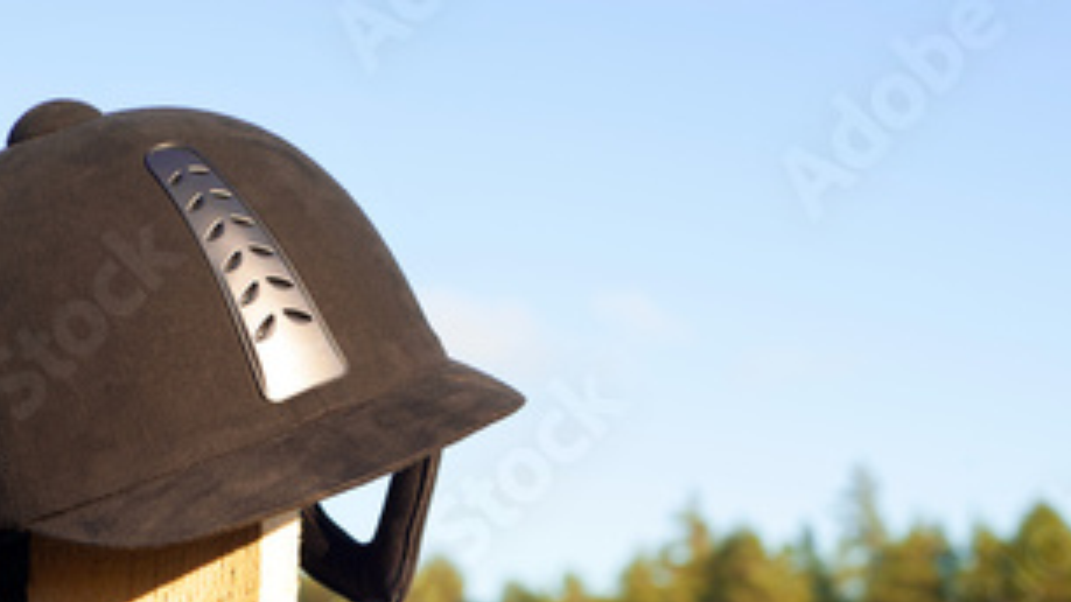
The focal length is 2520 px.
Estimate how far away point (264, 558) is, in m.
1.00
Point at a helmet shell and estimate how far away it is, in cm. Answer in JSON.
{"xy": [141, 341], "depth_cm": 97.8}
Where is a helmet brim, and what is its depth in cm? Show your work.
Location: (292, 463)
Edge pixels: (36, 533), (516, 390)
Apparent size = sqrt((516 - 36)^2 + (533 - 390)^2) = 501 px
Real size ≈ 19.3 cm
Depth = focal length * real size / apparent size = 2520 * 19.3 / 501 = 97.1 cm
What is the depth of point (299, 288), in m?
1.01
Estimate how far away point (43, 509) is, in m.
0.98
